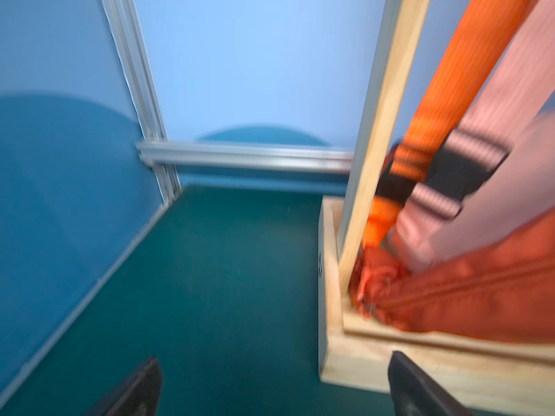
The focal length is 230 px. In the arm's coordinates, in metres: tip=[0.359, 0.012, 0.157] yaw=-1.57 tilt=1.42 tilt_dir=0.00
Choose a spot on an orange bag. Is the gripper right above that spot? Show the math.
Orange bag: pixel (525, 289)
Going straight down, the gripper lands: below the image
Gap right in the image ≈ 0.140 m
Gap up in the image ≈ 0.036 m
Image right, in the arm's axes = (cos(yaw), sin(yaw)) = (cos(-1.57), sin(-1.57)) = (0.001, -1.000)
Image up, in the arm's axes = (-sin(yaw), cos(yaw)) = (1.000, 0.001)
Move = gap right × image right + gap up × image up = 0.140 × (0.001, -1.000) + 0.036 × (1.000, 0.001) = (0.036, -0.140) m
Goal = tip + move = (0.359, 0.012) + (0.036, -0.140) = (0.395, -0.128) m
Distance to move = √(0.036² + (-0.140)²) = 0.145 m
Lined up (within 0.02 m)? 0.145 ≥ 0.02, so no
